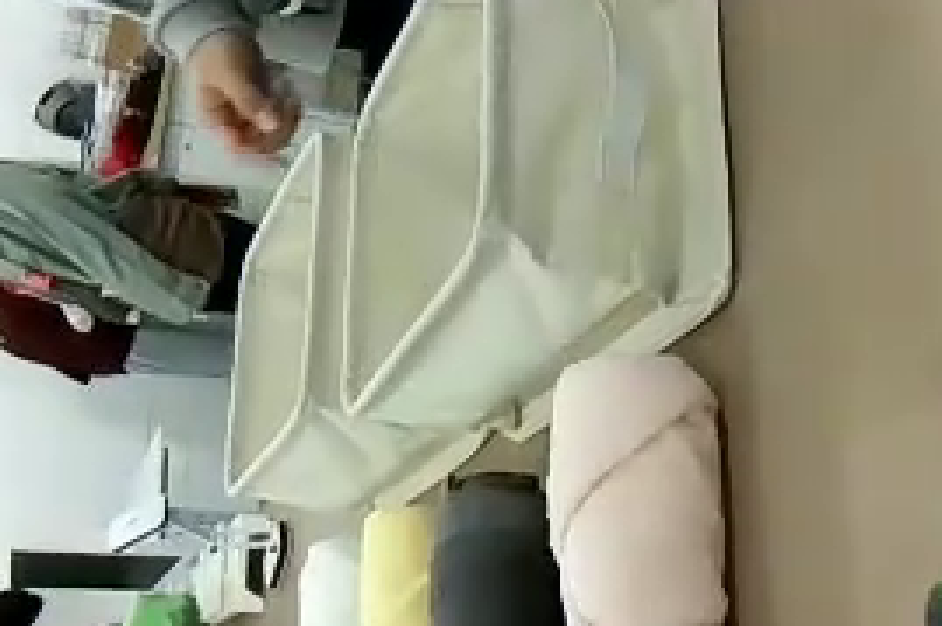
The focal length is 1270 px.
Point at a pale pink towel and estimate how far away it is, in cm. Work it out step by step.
Position in the image: (639, 529)
Endpoints: (566, 603), (723, 592)
Size in pixels = sqrt((723 - 566)^2 + (603 - 592)^2) = 157 px
Real size: about 6.9 cm
Depth = focal length * real size / size in pixels = 1270 * 6.9 / 157 = 55.8 cm
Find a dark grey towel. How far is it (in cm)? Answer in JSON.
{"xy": [499, 617], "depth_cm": 65.8}
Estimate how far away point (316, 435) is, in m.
0.847
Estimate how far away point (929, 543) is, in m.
0.452
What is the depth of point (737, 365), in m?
0.591
